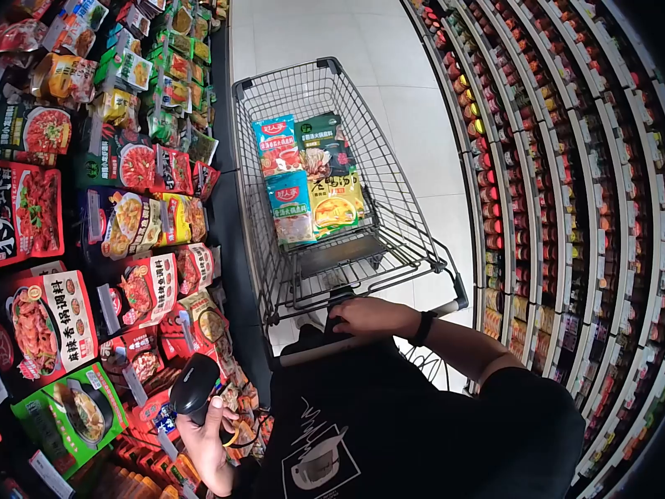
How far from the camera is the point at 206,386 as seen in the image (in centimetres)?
28.8

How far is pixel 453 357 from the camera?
1.378ft

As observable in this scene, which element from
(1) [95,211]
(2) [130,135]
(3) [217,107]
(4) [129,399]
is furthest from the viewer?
(3) [217,107]

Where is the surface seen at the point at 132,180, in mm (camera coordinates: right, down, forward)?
(-527, -187, 504)

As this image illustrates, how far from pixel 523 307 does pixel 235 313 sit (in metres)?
1.707

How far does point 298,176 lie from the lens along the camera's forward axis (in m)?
0.935

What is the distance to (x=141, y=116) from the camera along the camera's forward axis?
0.574m

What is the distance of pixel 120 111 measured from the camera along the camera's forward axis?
0.440 metres

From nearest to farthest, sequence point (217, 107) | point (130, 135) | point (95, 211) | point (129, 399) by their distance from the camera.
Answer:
1. point (95, 211)
2. point (129, 399)
3. point (130, 135)
4. point (217, 107)

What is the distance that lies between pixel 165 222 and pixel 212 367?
51.7 centimetres

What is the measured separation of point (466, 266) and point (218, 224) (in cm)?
164.0

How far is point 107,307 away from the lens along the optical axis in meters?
0.347

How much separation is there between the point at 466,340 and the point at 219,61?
6.151 ft

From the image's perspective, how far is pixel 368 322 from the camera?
473 mm

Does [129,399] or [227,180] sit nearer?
[129,399]

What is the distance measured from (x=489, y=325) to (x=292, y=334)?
4.254 feet

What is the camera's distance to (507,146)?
3.703ft

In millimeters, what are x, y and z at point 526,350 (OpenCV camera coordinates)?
(1107, 558, 1045)

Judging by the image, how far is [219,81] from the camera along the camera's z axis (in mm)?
1214

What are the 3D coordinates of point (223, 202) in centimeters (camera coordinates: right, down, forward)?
(-58.2, -25.6, 127.1)

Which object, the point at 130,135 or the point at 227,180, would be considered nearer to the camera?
the point at 130,135

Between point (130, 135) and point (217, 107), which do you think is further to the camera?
point (217, 107)

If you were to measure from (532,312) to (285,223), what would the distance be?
1.341 metres
